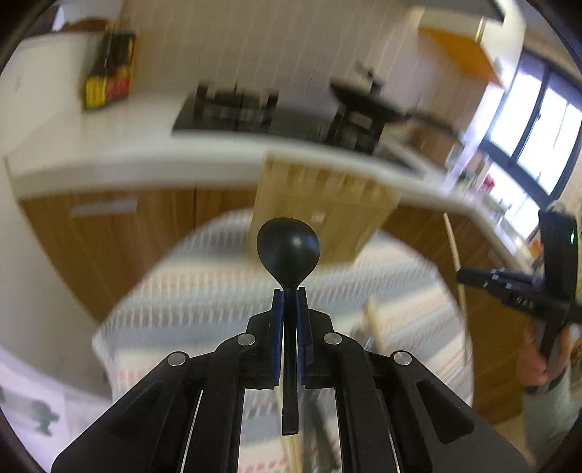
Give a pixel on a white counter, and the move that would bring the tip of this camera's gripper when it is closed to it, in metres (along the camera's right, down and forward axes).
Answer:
(127, 160), offset (-0.237, -0.152, 0.115)

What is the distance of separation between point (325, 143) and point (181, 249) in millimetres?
391

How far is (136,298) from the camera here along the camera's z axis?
0.232 m

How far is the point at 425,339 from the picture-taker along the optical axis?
1.019ft

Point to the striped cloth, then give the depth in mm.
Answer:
(203,277), 288 mm

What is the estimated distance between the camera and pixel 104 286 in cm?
41.7

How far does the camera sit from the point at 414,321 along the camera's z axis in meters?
0.332

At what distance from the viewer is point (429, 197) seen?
559 millimetres

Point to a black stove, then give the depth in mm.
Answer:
[232,109], 471 mm

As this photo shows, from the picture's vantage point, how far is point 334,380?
0.201ft

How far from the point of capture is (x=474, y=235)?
76.0 cm

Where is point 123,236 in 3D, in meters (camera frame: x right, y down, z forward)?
(-0.326, -0.009, 0.347)

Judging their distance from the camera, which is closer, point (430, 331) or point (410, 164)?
point (430, 331)

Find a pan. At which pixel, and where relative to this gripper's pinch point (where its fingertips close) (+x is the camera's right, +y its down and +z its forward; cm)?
[367,98], offset (22.3, -44.8, 39.6)

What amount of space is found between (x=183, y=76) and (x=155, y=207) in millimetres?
615

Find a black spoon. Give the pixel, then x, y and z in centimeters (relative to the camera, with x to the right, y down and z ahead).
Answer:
(288, 247), at (-0.1, 0.3, 11.9)

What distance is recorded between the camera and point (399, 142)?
1.048 m

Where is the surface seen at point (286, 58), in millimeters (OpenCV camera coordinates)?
(-16, -710, 655)

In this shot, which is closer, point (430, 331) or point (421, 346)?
point (421, 346)

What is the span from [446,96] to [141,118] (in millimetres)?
1569

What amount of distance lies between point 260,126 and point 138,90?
0.585 m

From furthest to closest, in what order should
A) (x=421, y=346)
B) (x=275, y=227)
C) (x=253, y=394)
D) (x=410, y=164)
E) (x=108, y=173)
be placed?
(x=410, y=164) > (x=421, y=346) > (x=108, y=173) > (x=253, y=394) > (x=275, y=227)
